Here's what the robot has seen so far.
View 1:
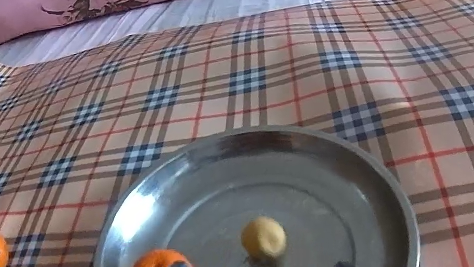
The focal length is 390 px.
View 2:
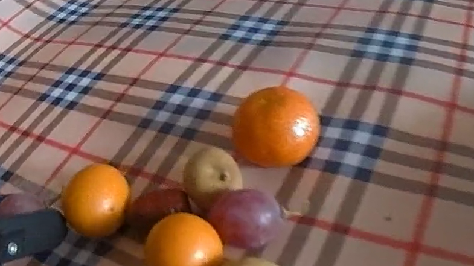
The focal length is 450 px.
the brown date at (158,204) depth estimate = 20 centimetres
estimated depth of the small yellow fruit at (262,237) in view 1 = 25 centimetres
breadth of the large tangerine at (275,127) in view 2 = 4 centimetres
